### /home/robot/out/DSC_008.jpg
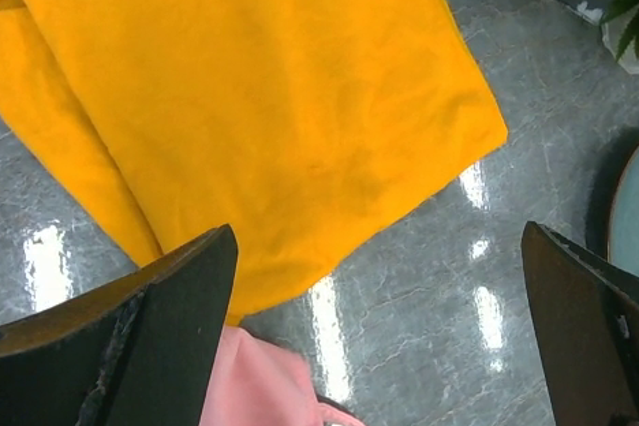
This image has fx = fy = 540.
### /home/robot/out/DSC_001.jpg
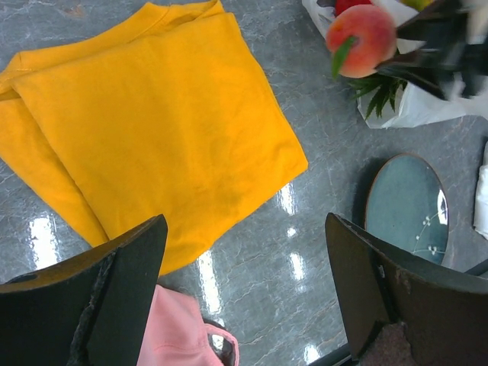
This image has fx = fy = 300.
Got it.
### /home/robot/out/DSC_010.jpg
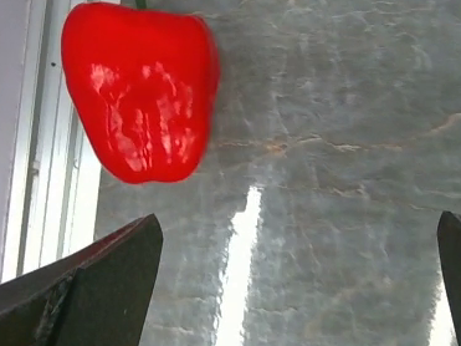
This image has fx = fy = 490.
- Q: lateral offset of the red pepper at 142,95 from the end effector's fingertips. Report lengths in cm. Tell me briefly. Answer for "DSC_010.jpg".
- My estimate is 7.4 cm left.
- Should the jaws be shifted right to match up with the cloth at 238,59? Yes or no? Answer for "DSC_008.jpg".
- No
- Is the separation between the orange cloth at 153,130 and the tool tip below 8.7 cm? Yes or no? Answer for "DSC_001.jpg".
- No
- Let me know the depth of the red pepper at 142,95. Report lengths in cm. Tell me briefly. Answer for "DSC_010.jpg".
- I'd estimate 22.6 cm.
